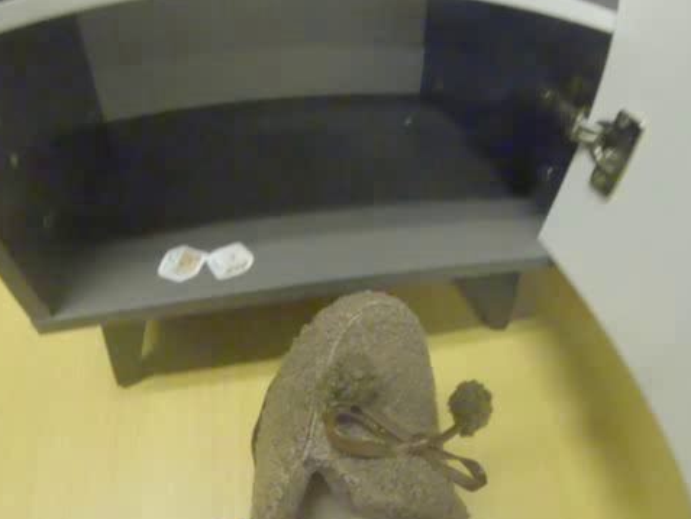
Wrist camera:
Q1. What distance separates the open shoe cabinet at (258,261) from the camera in cm? Leave out the unit.
A1. 29.3

Q2. Tell me how far into the scene the surface at (102,409) sits, measured from the camera. Use cm. Leave out the unit.
A2. 32.3

Q3. Report the point-to-point distance between the surface at (659,387) and the open shoe cabinet at (258,261). Use cm. Leave out the unit.
A3. 26.6

Q4. Of the surface at (222,234) and the surface at (659,387), is the latter farther from the camera? True or false?
A4. False.

Q5. Say how far the surface at (102,409) is from the surface at (423,212). Use cm. Leave out the unit.
A5. 30.6

